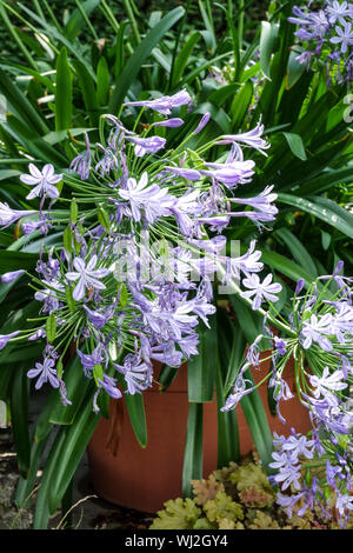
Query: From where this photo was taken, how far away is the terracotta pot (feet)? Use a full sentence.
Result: In this image, the depth of the terracotta pot is roughly 5.1 ft.
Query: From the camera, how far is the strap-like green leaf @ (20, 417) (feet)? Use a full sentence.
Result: The camera's distance to the strap-like green leaf @ (20, 417) comes out to 4.8 ft.
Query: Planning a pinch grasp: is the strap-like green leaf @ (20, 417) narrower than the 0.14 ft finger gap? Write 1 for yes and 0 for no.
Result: 1
